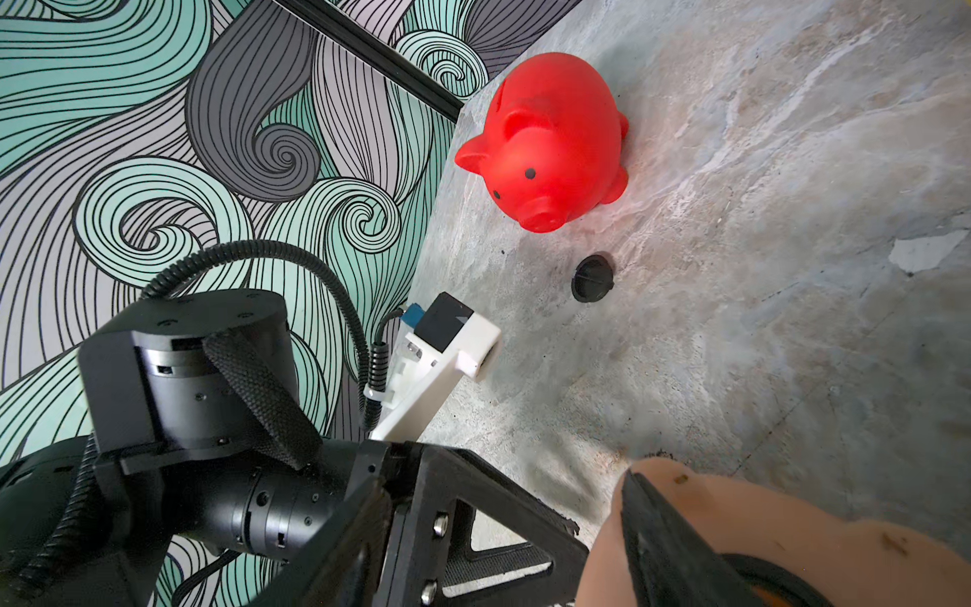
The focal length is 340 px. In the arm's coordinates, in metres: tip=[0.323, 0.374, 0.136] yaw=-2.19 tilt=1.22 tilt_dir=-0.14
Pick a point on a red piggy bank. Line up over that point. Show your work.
Red piggy bank: pixel (552, 142)
Spot straight below the gripper: (708, 502)
Gap right in the picture ≈ -0.007 m
Gap up in the picture ≈ 0.190 m
Picture right, in the arm's axes = (cos(yaw), sin(yaw)) = (cos(-2.19), sin(-2.19)) = (-0.580, -0.814)
Picture up, in the arm's axes = (-sin(yaw), cos(yaw)) = (0.814, -0.580)
Move = gap right × picture right + gap up × picture up = -0.007 × (-0.580, -0.814) + 0.190 × (0.814, -0.580) = (0.159, -0.105) m
Goal = tip + move = (0.323, 0.374) + (0.159, -0.105) = (0.482, 0.269) m
Length of the move = √(0.159² + (-0.105)²) = 0.191 m
Lined up before the move (within 0.02 m)? 0.191 ≥ 0.02, so no
